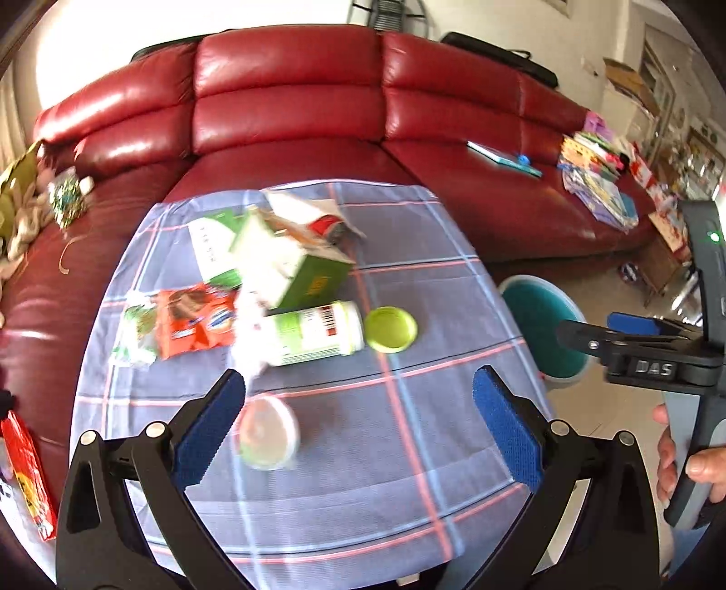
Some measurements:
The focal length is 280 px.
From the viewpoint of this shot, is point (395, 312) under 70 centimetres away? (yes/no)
Yes
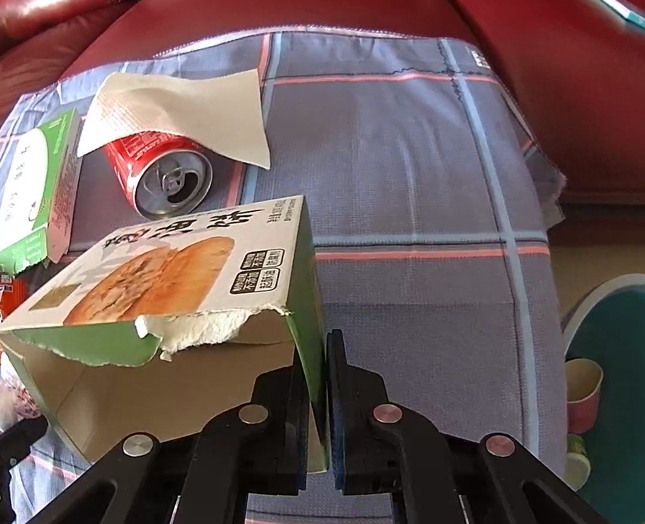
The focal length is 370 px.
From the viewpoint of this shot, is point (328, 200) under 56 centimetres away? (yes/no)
Yes
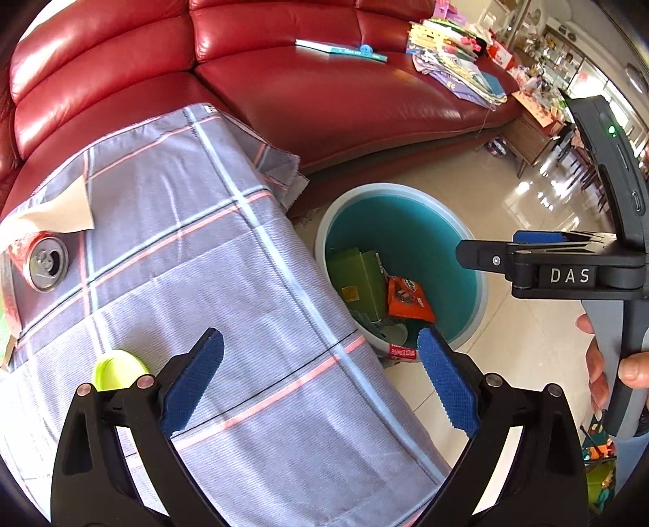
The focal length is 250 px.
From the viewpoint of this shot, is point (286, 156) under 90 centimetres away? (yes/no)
Yes
